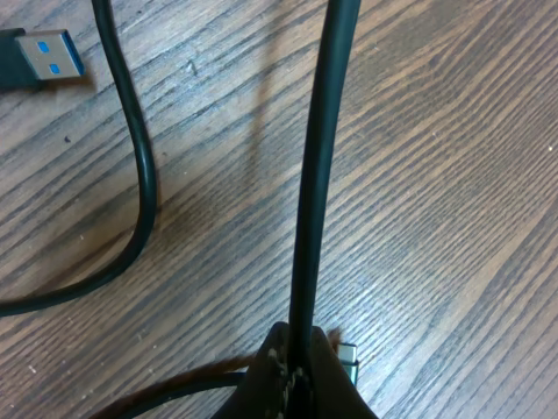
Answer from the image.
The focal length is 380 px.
<question>How far away does the spot at x=140, y=130 sit from the point where this was shot?
A: 49 millimetres B: 30 millimetres C: 81 millimetres D: 131 millimetres</question>
<answer>D</answer>
<question>How far away does the spot at x=52, y=118 sit from the point where this was shot?
A: 69 millimetres B: 127 millimetres</question>
<answer>B</answer>
<question>How far away does the spot at x=278, y=114 sit from the point where this was shot?
A: 448 millimetres B: 797 millimetres C: 251 millimetres D: 141 millimetres</question>
<answer>D</answer>
<question>How far away does the spot at x=16, y=212 sit from the point where this was shot?
A: 91 millimetres B: 128 millimetres</question>
<answer>B</answer>
<question>How far away does the spot at x=92, y=322 sit from the point where this was shot?
A: 137 millimetres B: 52 millimetres C: 84 millimetres D: 223 millimetres</question>
<answer>A</answer>
<question>How far away does the spot at x=113, y=374 sit from the point where this was shot?
A: 77 millimetres B: 42 millimetres C: 141 millimetres</question>
<answer>C</answer>
<question>How far from the camera would you say the spot at x=307, y=32 is?
A: 140 millimetres B: 83 millimetres C: 235 millimetres</question>
<answer>A</answer>
